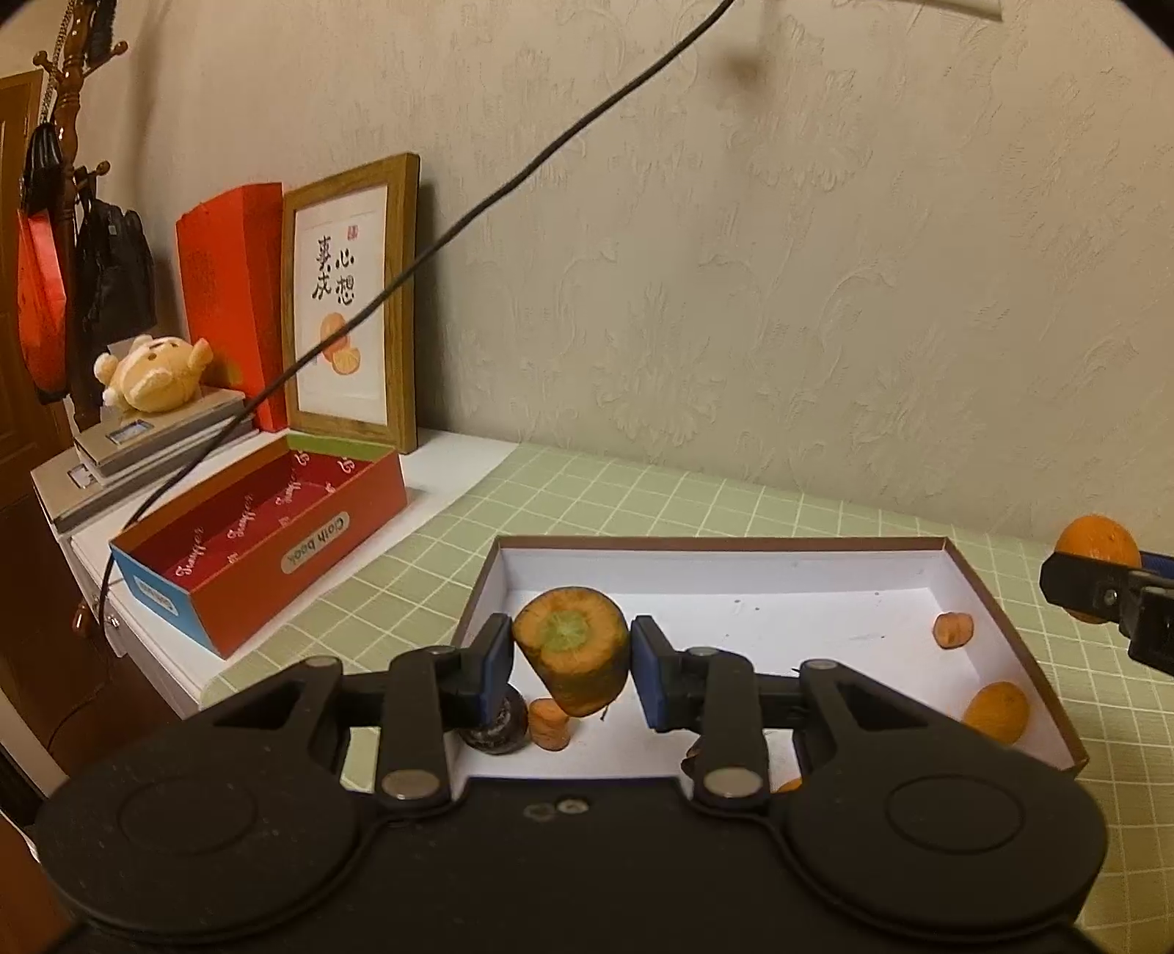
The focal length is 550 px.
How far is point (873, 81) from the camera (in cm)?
30.9
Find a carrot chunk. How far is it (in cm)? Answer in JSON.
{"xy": [573, 650], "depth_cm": 13.8}
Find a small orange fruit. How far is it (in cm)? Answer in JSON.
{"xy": [996, 710], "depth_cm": 21.2}
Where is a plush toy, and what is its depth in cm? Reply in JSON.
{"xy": [151, 371], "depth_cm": 58.4}
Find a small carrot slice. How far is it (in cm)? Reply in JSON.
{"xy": [551, 723], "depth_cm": 25.7}
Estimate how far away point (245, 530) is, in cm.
46.8
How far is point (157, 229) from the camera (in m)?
0.836
